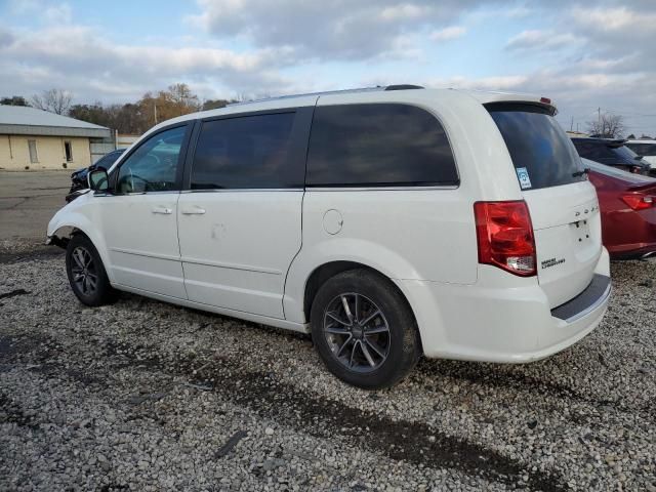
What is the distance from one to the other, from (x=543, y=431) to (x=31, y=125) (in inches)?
1816

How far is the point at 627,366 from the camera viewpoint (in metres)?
3.66

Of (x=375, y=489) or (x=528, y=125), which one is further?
(x=528, y=125)

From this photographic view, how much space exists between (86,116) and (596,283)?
74.0 metres

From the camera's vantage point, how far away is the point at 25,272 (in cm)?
693

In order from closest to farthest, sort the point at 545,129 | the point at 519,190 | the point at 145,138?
1. the point at 519,190
2. the point at 545,129
3. the point at 145,138

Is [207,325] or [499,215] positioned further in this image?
[207,325]

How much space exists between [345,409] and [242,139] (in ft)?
6.88

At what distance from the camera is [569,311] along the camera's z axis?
9.98 ft

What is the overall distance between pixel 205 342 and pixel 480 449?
2.43 m

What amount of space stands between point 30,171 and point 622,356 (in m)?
44.9

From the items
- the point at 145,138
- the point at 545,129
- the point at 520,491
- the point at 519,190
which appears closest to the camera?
the point at 520,491

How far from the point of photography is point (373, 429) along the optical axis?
293 cm

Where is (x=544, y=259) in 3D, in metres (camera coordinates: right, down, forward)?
(1.22, 0.08, 2.87)

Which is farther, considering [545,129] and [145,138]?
[145,138]

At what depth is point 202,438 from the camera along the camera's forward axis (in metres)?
2.88

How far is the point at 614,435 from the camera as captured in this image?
2811 millimetres

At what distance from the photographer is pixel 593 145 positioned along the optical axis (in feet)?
30.7

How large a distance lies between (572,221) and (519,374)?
113 cm

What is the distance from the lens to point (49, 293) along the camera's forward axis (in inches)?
231

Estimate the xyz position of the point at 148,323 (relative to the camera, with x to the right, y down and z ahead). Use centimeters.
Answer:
(-170, 73, 480)

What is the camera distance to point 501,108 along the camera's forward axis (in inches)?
123

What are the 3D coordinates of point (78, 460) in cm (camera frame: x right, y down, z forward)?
(-131, 113, 267)
